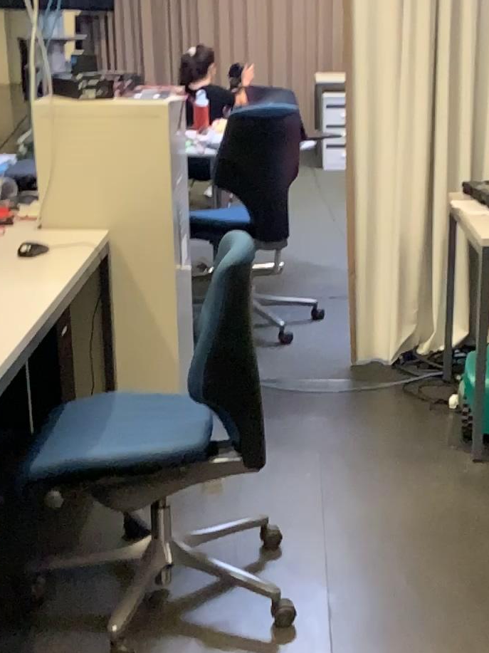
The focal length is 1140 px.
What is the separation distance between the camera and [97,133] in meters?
3.53

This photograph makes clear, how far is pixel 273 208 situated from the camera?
472 cm

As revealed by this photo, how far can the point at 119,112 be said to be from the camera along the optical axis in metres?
3.48

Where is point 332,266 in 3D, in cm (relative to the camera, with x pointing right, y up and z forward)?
(37, 25, 480)

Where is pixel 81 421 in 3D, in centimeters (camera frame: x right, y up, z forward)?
(-39, -23, 278)

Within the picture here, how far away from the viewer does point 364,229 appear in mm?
4339

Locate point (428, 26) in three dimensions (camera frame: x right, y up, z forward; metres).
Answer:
(0.67, 1.09, 4.12)

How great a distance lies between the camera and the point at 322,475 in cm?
352

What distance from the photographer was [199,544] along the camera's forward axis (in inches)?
119

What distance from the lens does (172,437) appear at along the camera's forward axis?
2.66 metres

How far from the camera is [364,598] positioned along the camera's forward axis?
9.19 feet

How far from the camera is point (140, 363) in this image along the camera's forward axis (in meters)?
3.70
